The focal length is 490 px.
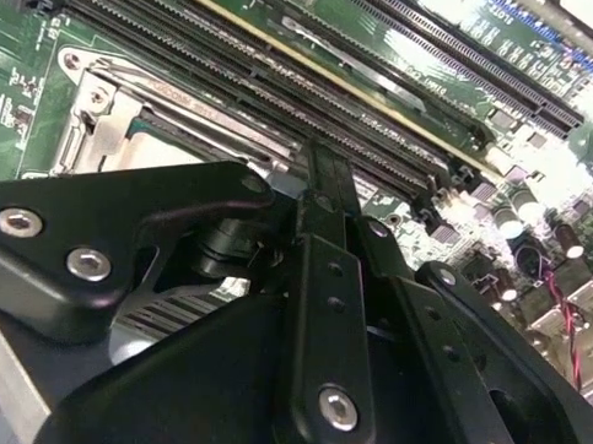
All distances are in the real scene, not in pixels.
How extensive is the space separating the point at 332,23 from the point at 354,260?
8.2cm

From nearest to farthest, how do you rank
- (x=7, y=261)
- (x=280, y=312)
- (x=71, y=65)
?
1. (x=7, y=261)
2. (x=280, y=312)
3. (x=71, y=65)

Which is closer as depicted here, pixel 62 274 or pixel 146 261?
pixel 62 274

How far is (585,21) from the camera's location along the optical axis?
0.246ft

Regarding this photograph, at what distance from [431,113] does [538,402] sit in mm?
90

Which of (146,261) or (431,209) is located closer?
(146,261)

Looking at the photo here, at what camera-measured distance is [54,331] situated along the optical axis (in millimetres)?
70

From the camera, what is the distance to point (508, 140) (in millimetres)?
166

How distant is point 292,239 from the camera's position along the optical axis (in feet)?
0.35

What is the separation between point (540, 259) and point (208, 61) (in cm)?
13.6

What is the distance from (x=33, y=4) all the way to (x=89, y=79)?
0.03 meters

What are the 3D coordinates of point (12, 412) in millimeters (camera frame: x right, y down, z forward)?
(-41, 27, 70)

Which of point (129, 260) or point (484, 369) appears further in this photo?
point (484, 369)

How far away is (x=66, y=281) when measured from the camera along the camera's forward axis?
0.07 meters

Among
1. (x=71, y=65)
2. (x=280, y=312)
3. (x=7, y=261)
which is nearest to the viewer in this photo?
(x=7, y=261)

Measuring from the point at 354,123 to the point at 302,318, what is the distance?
9.7 centimetres

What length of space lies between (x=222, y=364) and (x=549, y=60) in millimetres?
137

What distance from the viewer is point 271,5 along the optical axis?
0.464 ft

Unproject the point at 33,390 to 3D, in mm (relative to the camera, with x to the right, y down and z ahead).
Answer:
(-35, 22, 65)

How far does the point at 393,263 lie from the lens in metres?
0.12

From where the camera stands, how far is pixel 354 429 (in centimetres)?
6.5

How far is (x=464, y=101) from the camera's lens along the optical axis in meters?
0.16

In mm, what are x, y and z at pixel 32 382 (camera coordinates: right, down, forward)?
(-35, 21, 65)
